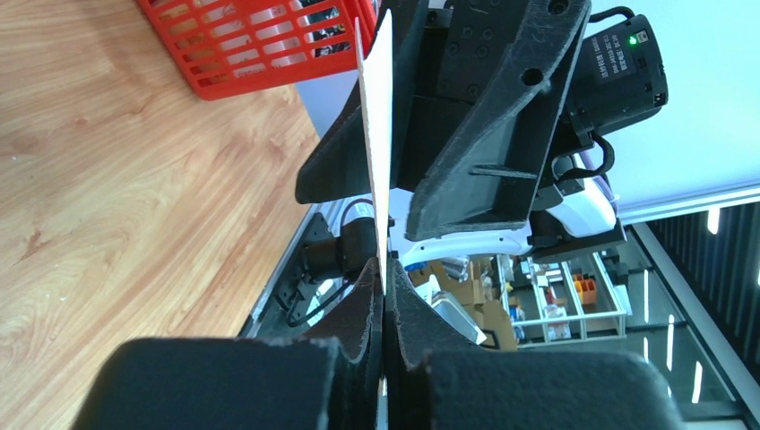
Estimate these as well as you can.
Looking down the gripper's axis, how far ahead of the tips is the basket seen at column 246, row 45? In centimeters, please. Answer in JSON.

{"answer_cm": 30.7}

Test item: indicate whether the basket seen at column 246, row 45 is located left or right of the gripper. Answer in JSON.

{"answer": "left"}

